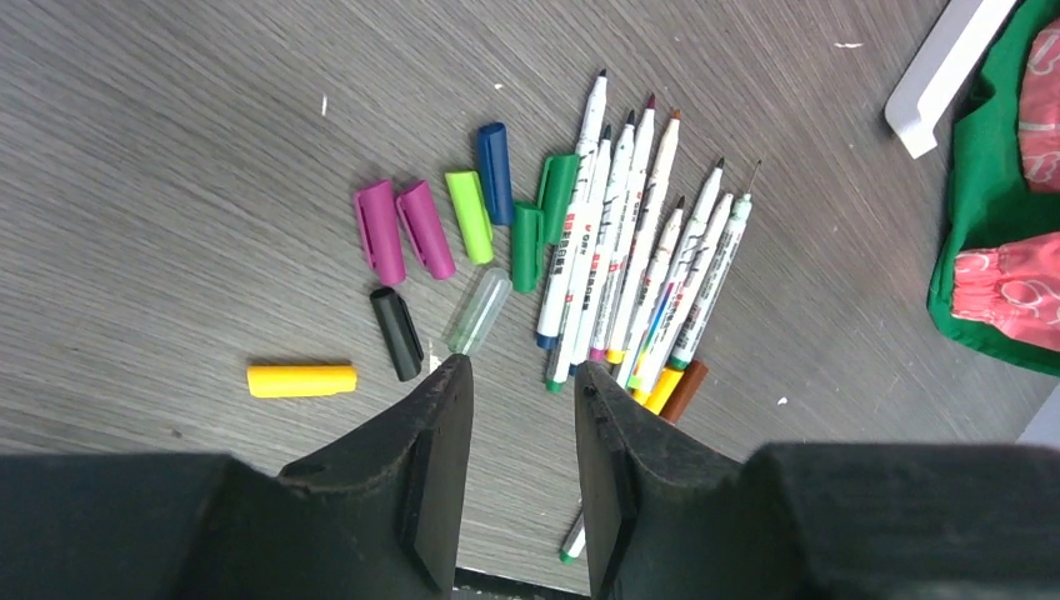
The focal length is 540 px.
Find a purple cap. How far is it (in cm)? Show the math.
Pixel: (418, 211)
Edge pixels: (409, 188), (440, 279)
Apparent span = √((440 - 409)² + (279 - 188)²) = 96 px
Physical span ≈ 4.0 cm
Depth = focal length × physical span / apparent span = 540 × 4.0 / 96 = 22.5 cm
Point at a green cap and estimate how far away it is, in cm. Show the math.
Pixel: (561, 163)
Edge pixels: (544, 241), (563, 155)
Apparent span = √((563 - 544)² + (241 - 155)²) = 88 px
Physical span ≈ 3.9 cm
Depth = focal length × physical span / apparent span = 540 × 3.9 / 88 = 23.9 cm
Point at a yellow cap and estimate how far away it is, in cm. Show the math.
Pixel: (274, 381)
Edge pixels: (248, 381), (356, 381)
Apparent span = 356 - 248 = 108 px
Physical span ≈ 4.1 cm
Depth = focal length × physical span / apparent span = 540 × 4.1 / 108 = 20.5 cm
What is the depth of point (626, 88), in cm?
24.9
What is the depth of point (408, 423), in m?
0.10
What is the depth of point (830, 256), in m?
0.37
